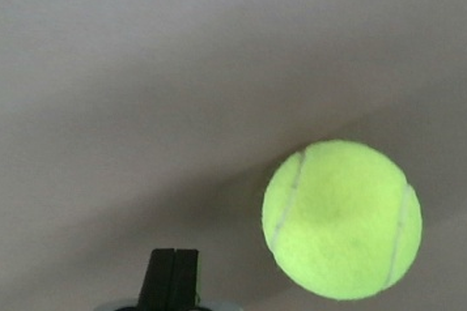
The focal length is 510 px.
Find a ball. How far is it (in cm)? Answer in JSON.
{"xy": [343, 220], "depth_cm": 19.2}
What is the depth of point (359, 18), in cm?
22.5
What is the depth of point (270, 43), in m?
0.227
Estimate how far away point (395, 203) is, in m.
0.196
